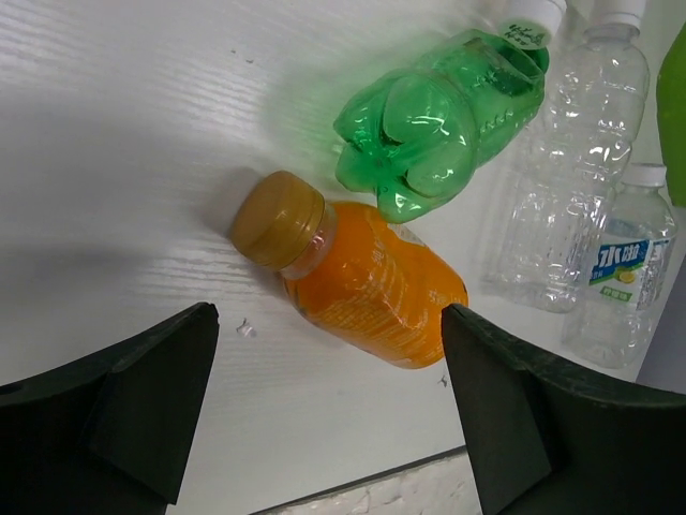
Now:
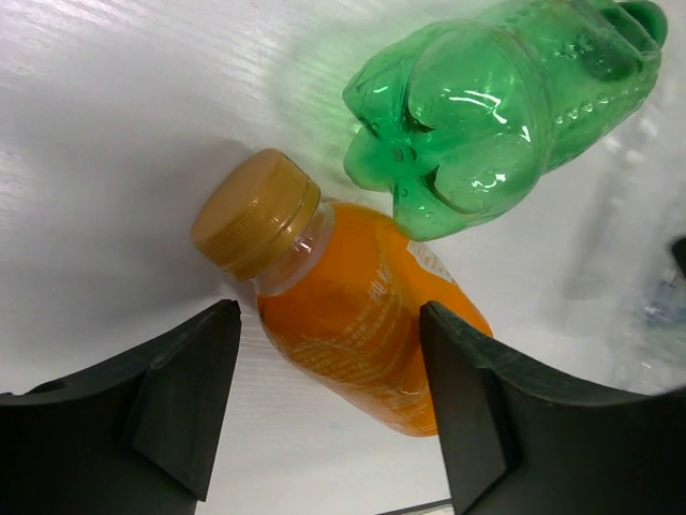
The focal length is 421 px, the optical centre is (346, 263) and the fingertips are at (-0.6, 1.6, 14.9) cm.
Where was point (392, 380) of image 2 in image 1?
[400, 319]
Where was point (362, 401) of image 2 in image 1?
[376, 345]
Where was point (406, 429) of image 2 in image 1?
[414, 362]
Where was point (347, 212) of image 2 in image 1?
[344, 208]
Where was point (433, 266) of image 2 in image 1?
[408, 236]
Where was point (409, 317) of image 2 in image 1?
[403, 272]
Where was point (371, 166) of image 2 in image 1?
[358, 174]
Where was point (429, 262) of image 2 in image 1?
[404, 234]
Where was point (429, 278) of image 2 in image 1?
[408, 245]
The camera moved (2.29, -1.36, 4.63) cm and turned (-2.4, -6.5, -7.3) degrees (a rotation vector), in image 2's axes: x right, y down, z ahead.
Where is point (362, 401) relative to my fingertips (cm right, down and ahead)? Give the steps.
In image 1: (376, 345)
Lens distortion: small
Without the rotation = (376, 345) rotated by (2.4, 6.5, 7.3) degrees = (414, 334)
Disparity in y = 334 - 401 = -67 px
Pixels from centre = 334 - 263 = 71 px
Depth = (focal length * move down - pixels from centre * move ahead) / disparity = (421 * (-1.36) - 71 * 4.63) / (-67) = (-572.56 - 328.73) / (-67) = -901.29 / (-67) = 13.5 cm
Right of the camera = (x - centre x) * depth / focal length = (362 - 346) * 13.5 / 421 = 0.5 cm
Down from the camera = (y - centre y) * depth / focal length = (401 - 263) * 13.5 / 421 = 4.4 cm
Offset = (right, down, depth) - fingertips = (0.5, 4.4, 13.5) - (-0.6, 1.6, 14.9) = (1.1, 2.8, -1.4) cm
Would the fingertips close on that exact spot? maybe
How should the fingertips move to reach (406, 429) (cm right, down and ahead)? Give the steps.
In image 1: (414, 362)
Lens distortion: small
Without the rotation = (414, 362) rotated by (2.4, 6.5, 7.3) degrees = (451, 357)
Disparity in y = 357 - 429 = -72 px
Pixels from centre = 357 - 263 = 94 px
Depth = (focal length * move down - pixels from centre * move ahead) / disparity = (421 * (-1.36) - 94 * 4.63) / (-72) = (-572.56 - 435.22) / (-72) = -1007.78 / (-72) = 14.0 cm
Right of the camera = (x - centre x) * depth / focal length = (406 - 346) * 14.0 / 421 = 2.0 cm
Down from the camera = (y - centre y) * depth / focal length = (429 - 263) * 14.0 / 421 = 5.5 cm
Offset = (right, down, depth) - fingertips = (2.0, 5.5, 14.0) - (-0.6, 1.6, 14.9) = (2.6, 3.9, -0.9) cm
Would the fingertips close on that exact spot? maybe
